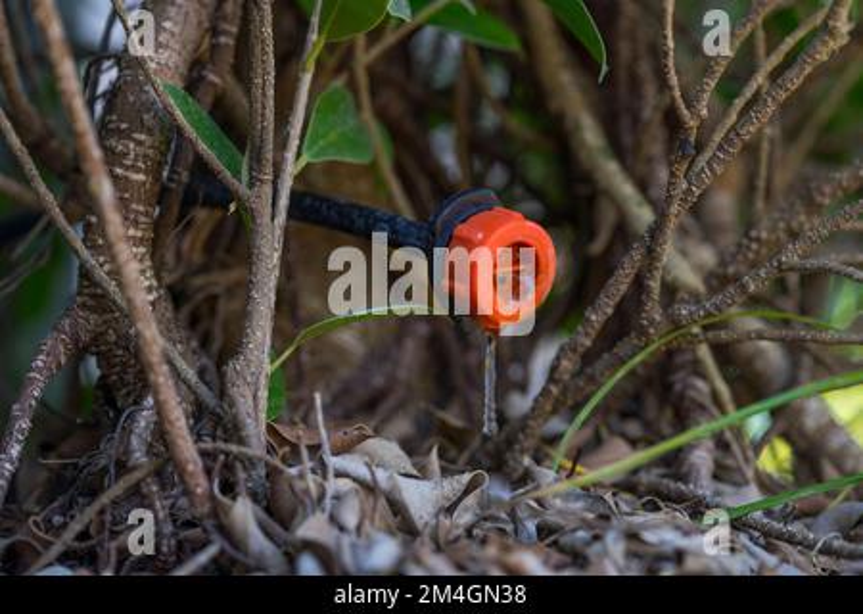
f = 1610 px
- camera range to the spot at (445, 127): 49.0 cm.
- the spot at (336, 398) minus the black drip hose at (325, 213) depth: 8.4 cm.
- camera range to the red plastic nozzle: 31.4 cm.
